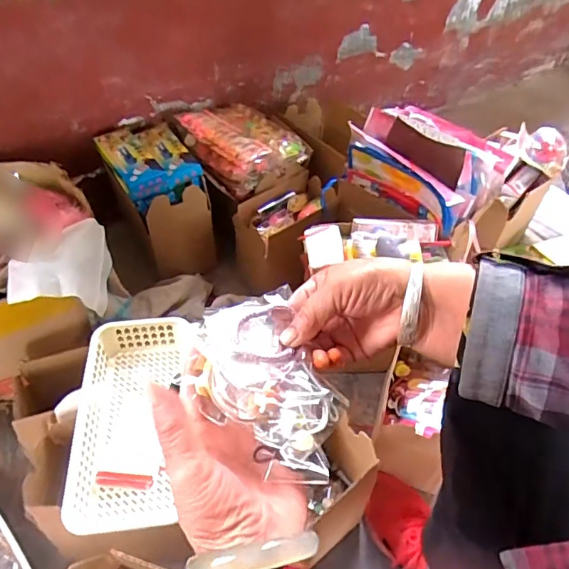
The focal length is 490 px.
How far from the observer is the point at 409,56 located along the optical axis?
1446mm

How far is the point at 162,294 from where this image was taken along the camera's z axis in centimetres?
88.4

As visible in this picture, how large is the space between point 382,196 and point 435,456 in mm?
458

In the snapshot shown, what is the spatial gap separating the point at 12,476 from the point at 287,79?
1.002 metres

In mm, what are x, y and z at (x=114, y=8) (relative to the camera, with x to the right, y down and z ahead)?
(-308, -500, 882)

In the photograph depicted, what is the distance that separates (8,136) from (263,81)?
0.595 m

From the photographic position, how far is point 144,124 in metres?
1.053

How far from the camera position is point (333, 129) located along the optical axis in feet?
3.953

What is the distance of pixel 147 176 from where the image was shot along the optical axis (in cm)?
86.0

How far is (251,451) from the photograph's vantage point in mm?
319

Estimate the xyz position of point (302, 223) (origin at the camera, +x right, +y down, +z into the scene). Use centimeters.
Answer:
(3.3, -11.3, 91.1)

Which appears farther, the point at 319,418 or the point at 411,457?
the point at 411,457

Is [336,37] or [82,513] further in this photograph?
[336,37]

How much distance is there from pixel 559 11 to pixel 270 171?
138.3cm

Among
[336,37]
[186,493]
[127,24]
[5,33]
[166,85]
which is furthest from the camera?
[336,37]

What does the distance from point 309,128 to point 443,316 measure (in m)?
0.962

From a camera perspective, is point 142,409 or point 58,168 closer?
point 142,409

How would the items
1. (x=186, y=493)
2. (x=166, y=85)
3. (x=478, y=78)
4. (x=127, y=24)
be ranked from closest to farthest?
(x=186, y=493), (x=127, y=24), (x=166, y=85), (x=478, y=78)

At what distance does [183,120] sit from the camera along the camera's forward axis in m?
1.028

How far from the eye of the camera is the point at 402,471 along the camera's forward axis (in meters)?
0.722

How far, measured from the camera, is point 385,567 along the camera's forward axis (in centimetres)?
67.8

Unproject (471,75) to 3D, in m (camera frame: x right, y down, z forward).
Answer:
(0.637, -0.710, 1.666)

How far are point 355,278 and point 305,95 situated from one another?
1061mm
